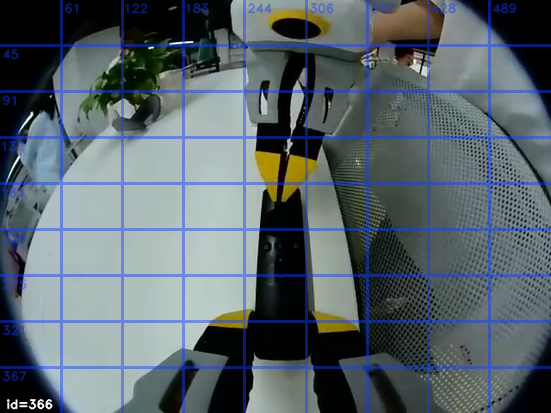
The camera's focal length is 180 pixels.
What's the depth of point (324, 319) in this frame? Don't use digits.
nine centimetres
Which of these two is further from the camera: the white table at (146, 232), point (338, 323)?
the white table at (146, 232)
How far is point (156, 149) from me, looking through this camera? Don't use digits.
twenty-eight centimetres
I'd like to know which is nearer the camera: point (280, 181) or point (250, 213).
point (280, 181)
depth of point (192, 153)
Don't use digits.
twenty-five centimetres
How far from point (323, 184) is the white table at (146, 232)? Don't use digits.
twenty-two centimetres
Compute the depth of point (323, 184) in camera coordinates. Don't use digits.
twenty-one centimetres
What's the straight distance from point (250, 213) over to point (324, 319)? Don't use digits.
thirteen centimetres
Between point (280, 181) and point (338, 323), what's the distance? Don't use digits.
twelve centimetres
